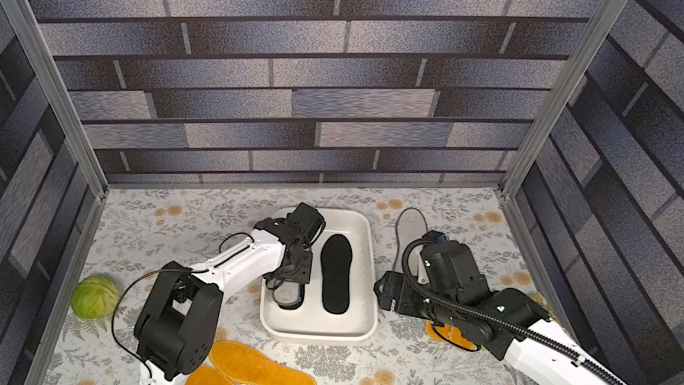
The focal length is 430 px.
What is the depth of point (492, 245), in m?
1.11
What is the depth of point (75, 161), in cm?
114.9
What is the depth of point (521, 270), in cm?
106.0
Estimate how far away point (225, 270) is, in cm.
60.3
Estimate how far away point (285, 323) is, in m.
0.96
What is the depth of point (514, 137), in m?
1.16
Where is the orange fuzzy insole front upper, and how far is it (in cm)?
(237, 362), 89.9 cm
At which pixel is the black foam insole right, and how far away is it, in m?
(337, 251), 1.080 m
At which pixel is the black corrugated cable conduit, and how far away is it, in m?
(460, 316), 0.578 m
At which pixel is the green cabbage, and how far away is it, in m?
(96, 296), 0.917 m
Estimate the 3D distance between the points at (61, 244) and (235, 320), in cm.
50.2
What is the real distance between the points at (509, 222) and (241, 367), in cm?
82.3
